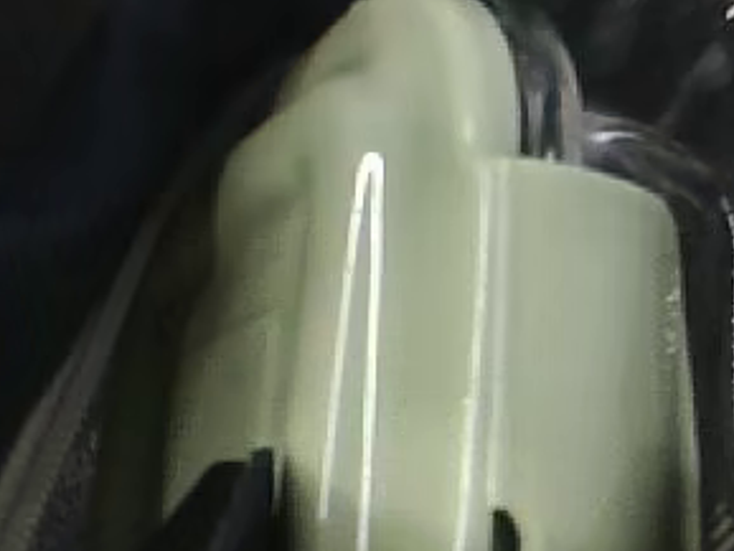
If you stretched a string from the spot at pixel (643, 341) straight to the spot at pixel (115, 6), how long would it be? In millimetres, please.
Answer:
Around 65 millimetres
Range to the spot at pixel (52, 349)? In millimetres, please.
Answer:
Around 141 millimetres
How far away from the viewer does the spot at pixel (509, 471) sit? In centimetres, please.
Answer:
Around 9.5 centimetres
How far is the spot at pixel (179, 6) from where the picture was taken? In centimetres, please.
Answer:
Around 13.5 centimetres
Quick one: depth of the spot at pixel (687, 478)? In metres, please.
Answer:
Around 0.107 metres
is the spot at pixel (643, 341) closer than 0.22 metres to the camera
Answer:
Yes
